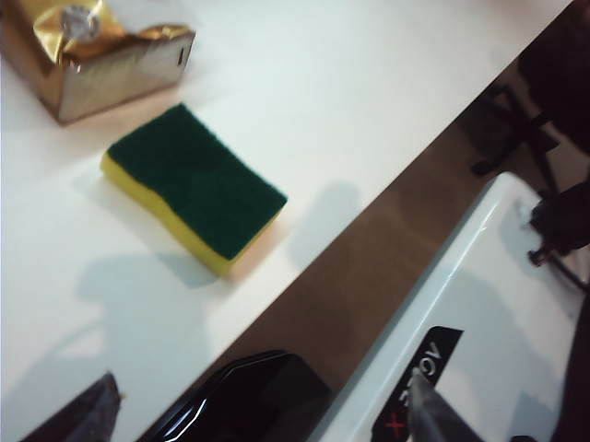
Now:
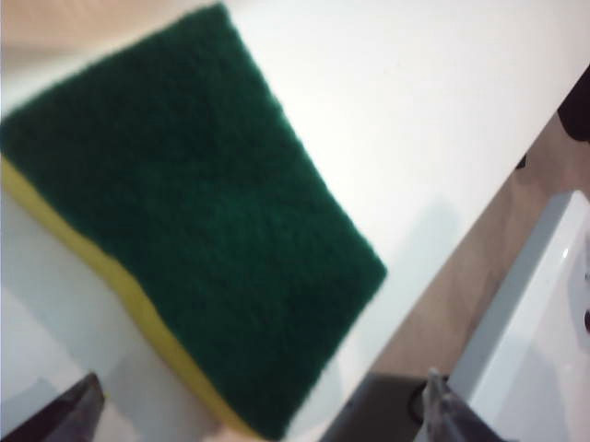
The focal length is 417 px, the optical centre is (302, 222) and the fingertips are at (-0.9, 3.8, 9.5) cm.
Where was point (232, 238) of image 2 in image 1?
[202, 187]
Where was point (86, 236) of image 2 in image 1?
[140, 179]
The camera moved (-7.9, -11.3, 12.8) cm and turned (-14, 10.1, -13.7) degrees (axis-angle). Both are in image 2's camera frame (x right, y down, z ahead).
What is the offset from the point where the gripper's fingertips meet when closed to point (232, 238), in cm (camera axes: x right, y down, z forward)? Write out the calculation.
Same point in image 1: (202, 187)
Lens distortion: small
With the camera's turn undone = (202, 187) rotated by (14, -10.1, 13.7) degrees = (137, 39)
Disparity in y = 39 − 238 = -199 px
Pixels from centre = 39 − 222 = -183 px
Depth = (focal length × move down − pixels from centre × move ahead) ÷ disparity = (417 × (-11.3) − (-183) × 12.8) ÷ (-199) = (-4712.1 − (-2342.4)) ÷ (-199) = -2369.7 ÷ (-199) = 11.9 cm
Right of the camera = (x − centre x) × depth ÷ focal length = (232 − 302) × 11.9 ÷ 417 = -2.0 cm
Down from the camera = (y − centre y) × depth ÷ focal length = (238 − 222) × 11.9 ÷ 417 = 0.5 cm
From the fingertips = (right, down, depth) − fingertips = (-2.0, 0.5, 11.9) − (-0.9, 3.8, 9.5) = (-1.1, -3.3, 2.4) cm
Is that point where the fingertips would close? no
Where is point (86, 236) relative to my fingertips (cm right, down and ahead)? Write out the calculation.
Same point in image 1: (140, 179)
Lens distortion: small
With the camera's turn undone = (140, 179) rotated by (14, -10.1, 13.7) degrees = (64, 8)
Disparity in y = 8 − 236 = -228 px
Pixels from centre = 8 − 222 = -214 px
Depth = (focal length × move down − pixels from centre × move ahead) ÷ disparity = (417 × (-11.3) − (-214) × 12.8) ÷ (-228) = (-4712.1 − (-2739.2)) ÷ (-228) = -1972.9 ÷ (-228) = 8.7 cm
Right of the camera = (x − centre x) × depth ÷ focal length = (86 − 302) × 8.7 ÷ 417 = -4.5 cm
Down from the camera = (y − centre y) × depth ÷ focal length = (236 − 222) × 8.7 ÷ 417 = 0.3 cm
From the fingertips = (right, down, depth) − fingertips = (-4.5, 0.3, 8.7) − (-0.9, 3.8, 9.5) = (-3.6, -3.5, -0.8) cm
Is that point where the fingertips would close? no
